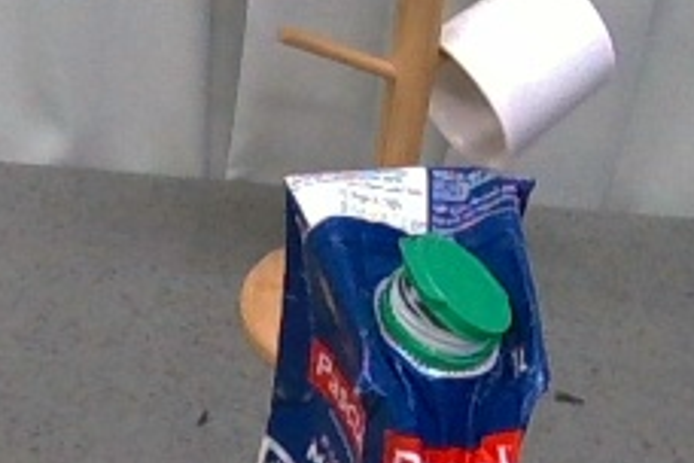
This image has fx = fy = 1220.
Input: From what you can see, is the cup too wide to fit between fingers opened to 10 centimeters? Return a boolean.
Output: False
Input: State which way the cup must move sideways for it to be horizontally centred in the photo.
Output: Left.
